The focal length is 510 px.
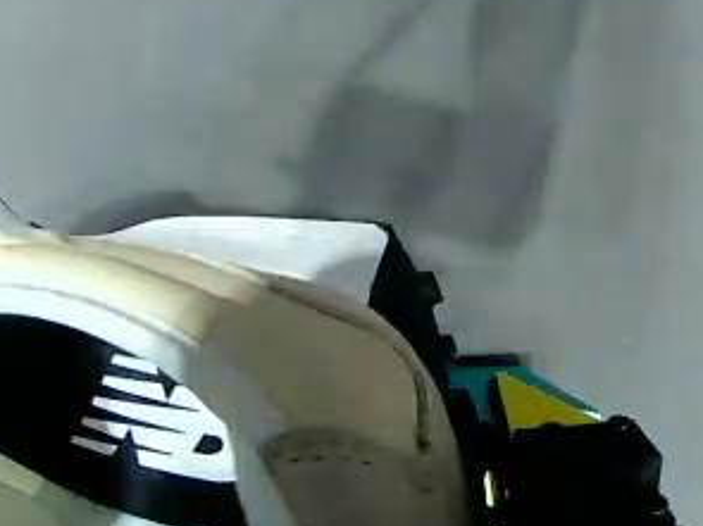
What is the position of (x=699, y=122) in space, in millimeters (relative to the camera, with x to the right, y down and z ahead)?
(352, -139, 412)

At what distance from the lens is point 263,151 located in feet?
1.353

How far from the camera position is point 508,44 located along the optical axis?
41.1cm

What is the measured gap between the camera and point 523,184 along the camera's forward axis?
0.413 metres

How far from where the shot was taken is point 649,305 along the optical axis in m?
0.415

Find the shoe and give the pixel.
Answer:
(82, 410)

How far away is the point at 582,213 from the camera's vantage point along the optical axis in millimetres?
413

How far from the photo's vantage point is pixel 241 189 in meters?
0.413

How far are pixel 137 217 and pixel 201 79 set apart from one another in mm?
131

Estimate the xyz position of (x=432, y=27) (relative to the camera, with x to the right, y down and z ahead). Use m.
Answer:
(0.066, -0.209, 0.410)

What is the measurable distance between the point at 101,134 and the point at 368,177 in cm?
25.0

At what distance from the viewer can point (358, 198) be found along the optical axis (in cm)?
41.3

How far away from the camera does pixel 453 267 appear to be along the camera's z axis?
414mm

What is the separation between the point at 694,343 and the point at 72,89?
2.152 feet

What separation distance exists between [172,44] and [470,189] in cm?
30.0
